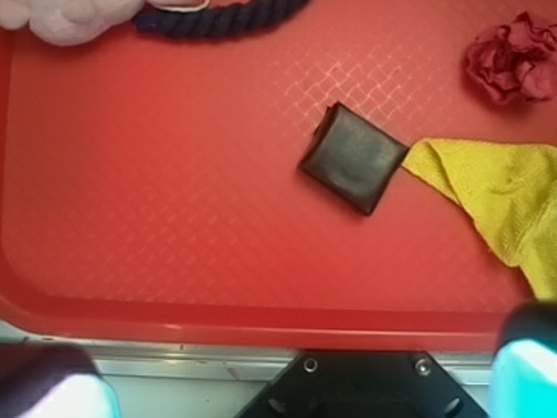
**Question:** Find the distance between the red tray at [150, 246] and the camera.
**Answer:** Roughly 0.274 metres

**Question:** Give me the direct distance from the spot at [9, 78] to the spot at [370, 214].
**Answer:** Roughly 0.212 metres

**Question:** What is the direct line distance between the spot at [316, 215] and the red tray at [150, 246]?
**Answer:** Roughly 0.090 metres

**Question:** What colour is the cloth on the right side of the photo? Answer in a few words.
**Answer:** Mustard yellow

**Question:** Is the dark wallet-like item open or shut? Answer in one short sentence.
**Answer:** The dark wallet-like item is shut.

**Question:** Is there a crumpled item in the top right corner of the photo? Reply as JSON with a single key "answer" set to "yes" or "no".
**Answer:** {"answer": "yes"}

